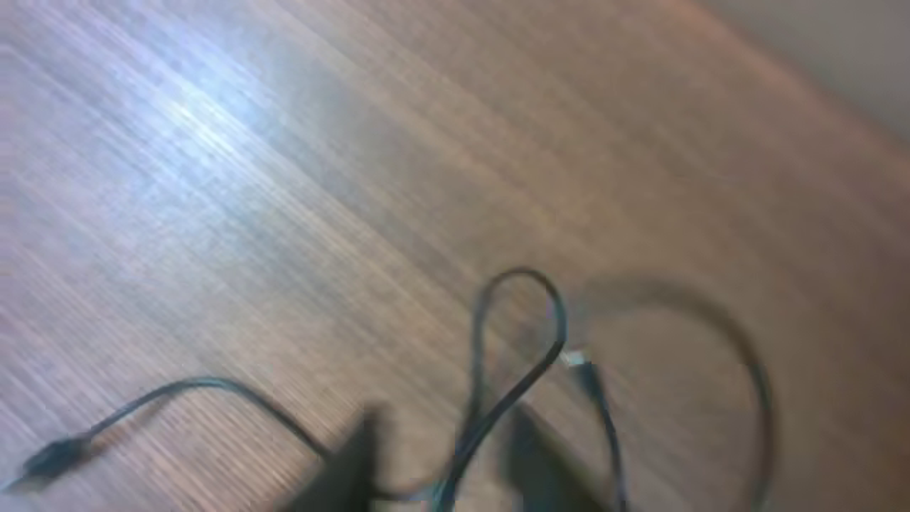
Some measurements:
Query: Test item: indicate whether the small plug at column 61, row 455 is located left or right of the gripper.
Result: Left!
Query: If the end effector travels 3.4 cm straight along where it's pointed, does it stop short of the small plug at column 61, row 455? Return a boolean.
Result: true
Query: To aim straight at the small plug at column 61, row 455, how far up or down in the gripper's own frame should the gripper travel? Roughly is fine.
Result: Move 9 cm down.
